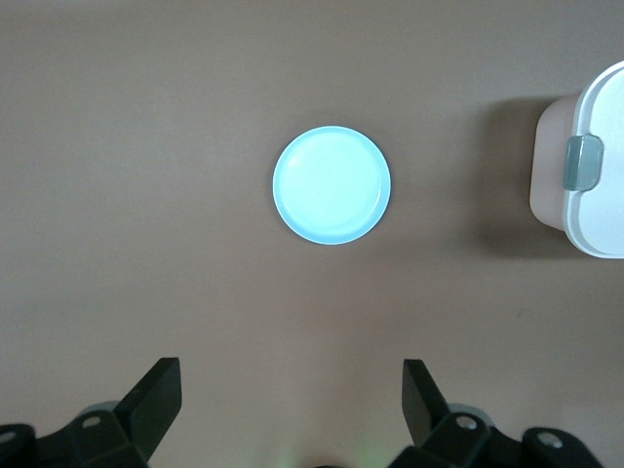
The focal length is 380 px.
Query: For my lab report, what is the width of the light blue plate?
[A] 360mm [B] 187mm [C] 50mm [D] 97mm
Result: [B] 187mm
Query: Which is more close to camera, the white lidded box or the light blue plate?
[A] the light blue plate [B] the white lidded box
Result: [B] the white lidded box
Query: Checking: how far is the light blue plate located at x=331, y=183 from the white lidded box located at x=594, y=175?
[A] 347mm [B] 492mm
Result: [A] 347mm
